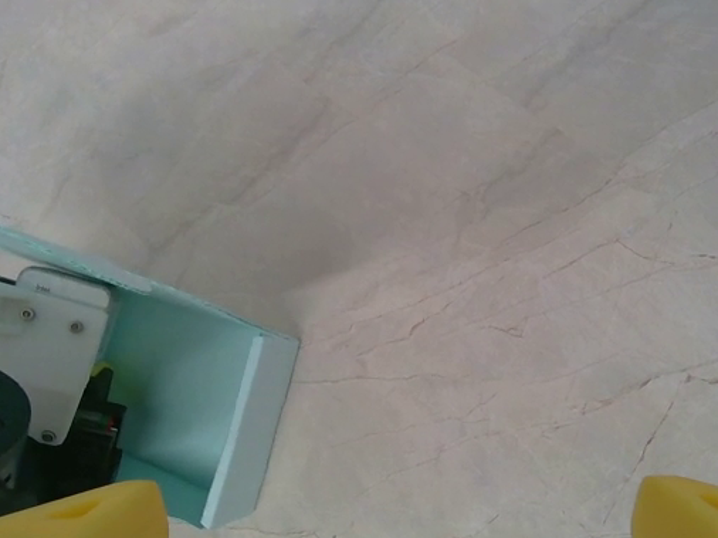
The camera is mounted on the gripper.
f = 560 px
### Does the box at (203, 374) appear on the left or right relative to the tool tip?
left

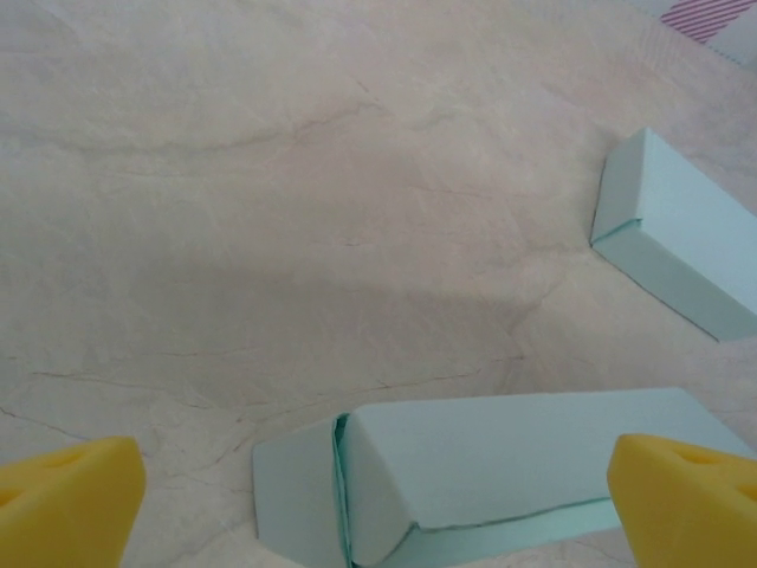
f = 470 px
### Does the paper box at (668, 227) appear on the left or right relative to the tool tip?
right

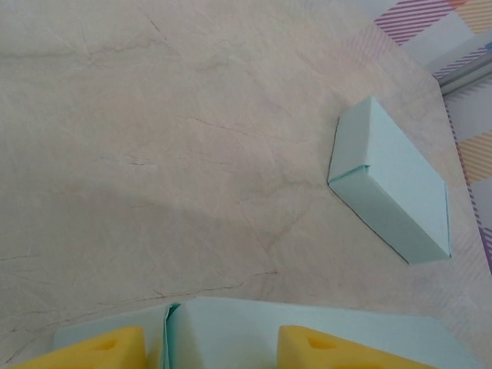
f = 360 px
### Does the paper box at (381, 175) appear on the left or right relative to the tool tip?
right

